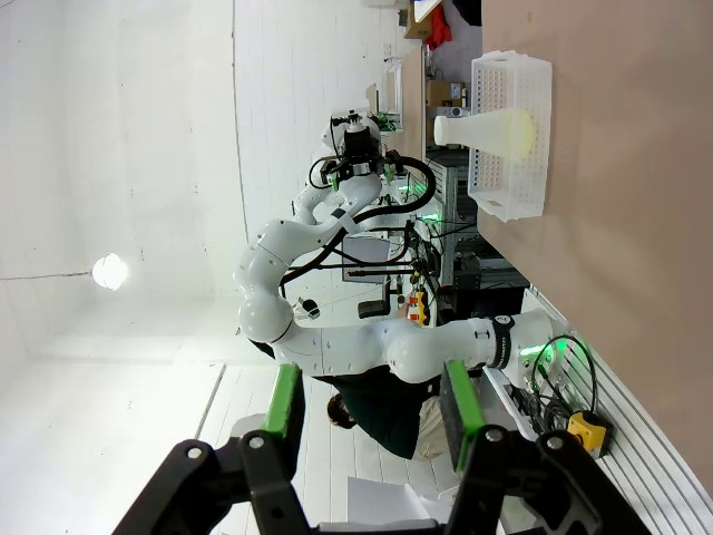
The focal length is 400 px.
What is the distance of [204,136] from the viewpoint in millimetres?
4068

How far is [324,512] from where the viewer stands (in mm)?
2011

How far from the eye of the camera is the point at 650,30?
1.022 ft

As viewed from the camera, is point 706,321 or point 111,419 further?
point 111,419

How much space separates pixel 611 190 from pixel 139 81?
4.759 meters

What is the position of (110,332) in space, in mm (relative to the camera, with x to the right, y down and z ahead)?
(-2754, 670, 3851)

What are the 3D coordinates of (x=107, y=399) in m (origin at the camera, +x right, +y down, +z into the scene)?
(-2.218, 1.121, 2.946)

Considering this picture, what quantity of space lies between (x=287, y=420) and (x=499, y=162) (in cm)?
80.5

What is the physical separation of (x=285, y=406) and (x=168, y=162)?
469.8 centimetres

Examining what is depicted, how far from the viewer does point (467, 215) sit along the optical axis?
6.586 ft

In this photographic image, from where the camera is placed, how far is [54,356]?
3.362m

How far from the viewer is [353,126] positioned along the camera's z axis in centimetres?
74.8

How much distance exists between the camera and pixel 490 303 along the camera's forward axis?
235.3 cm

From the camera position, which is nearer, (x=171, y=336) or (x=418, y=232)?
(x=418, y=232)

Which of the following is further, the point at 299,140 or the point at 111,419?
the point at 299,140

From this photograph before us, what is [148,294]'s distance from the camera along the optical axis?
460.1 cm

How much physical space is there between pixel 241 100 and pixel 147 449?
139.15 inches

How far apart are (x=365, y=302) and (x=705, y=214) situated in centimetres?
431.8

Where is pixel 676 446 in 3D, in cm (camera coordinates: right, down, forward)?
(34.7, 19.0, 31.1)

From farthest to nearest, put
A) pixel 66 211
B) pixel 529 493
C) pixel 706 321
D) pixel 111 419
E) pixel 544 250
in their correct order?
pixel 66 211, pixel 111 419, pixel 544 250, pixel 706 321, pixel 529 493

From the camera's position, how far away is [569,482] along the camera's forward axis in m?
0.079

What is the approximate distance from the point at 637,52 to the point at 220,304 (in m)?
4.672

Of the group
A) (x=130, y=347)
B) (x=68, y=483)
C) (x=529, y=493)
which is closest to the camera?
(x=529, y=493)
